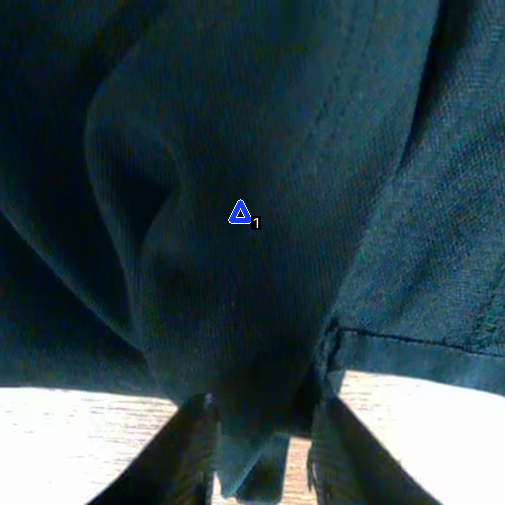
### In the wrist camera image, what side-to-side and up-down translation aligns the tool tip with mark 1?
0.4 cm to the left / 4.0 cm up

